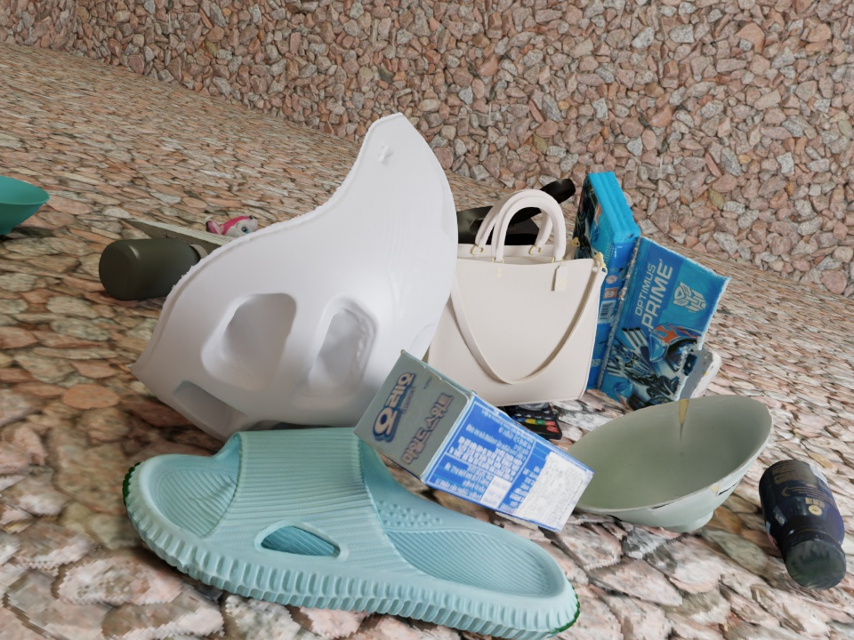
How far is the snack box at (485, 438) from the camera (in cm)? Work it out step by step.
Edges: (376, 393), (571, 514)
True span ~ 14.4 cm
Span in the image = sqrt((571 - 376)**2 + (514 - 393)**2) = 229 px
Focal length ~ 820 px
Distance from the camera = focal length * true span / span in the image = 820 * 14.4 / 229 = 51.6 cm
